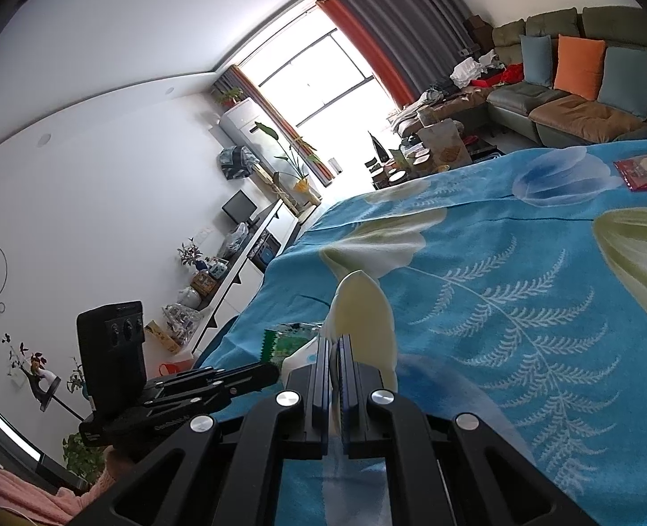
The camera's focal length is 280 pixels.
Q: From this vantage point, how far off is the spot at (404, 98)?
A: 238.0 cm.
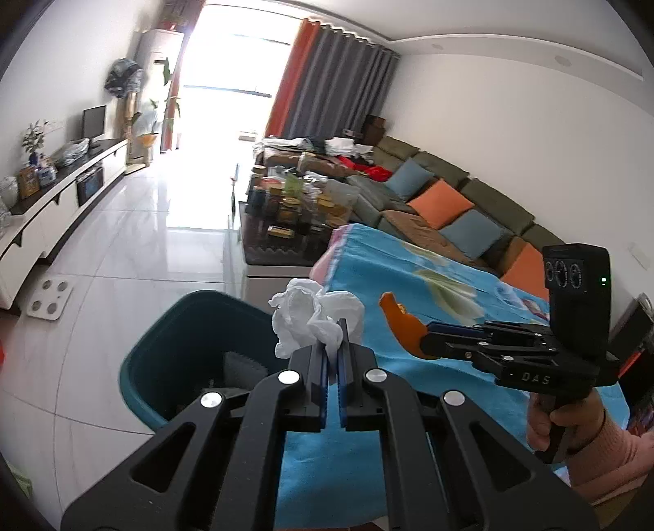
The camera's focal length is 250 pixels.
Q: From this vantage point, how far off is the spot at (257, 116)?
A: 289.5 cm.
